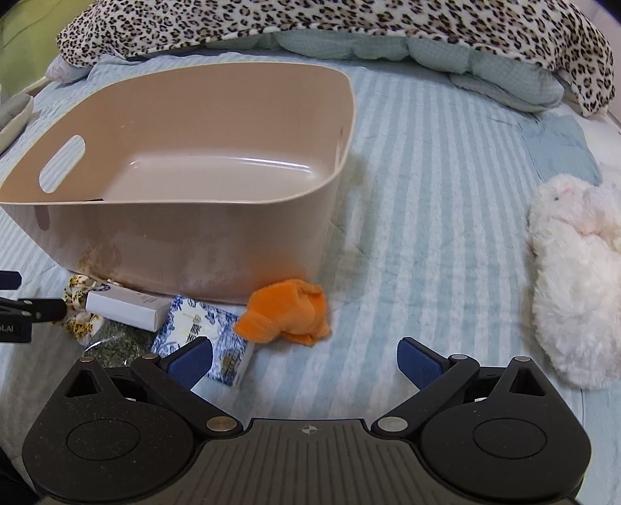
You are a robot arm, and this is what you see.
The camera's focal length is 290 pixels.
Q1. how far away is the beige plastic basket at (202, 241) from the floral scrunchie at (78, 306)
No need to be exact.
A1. 0.14 metres.

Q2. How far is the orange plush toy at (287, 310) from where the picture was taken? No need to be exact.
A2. 0.16 metres.

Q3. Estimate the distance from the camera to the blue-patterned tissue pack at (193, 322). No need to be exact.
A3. 0.18 metres.

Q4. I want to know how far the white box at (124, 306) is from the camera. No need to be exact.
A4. 0.16 metres.

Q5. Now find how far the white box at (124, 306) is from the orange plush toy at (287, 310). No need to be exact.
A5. 0.11 metres.

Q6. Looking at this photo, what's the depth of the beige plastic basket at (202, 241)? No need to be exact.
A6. 0.13 metres.

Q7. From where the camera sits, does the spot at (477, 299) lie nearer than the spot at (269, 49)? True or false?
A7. True.

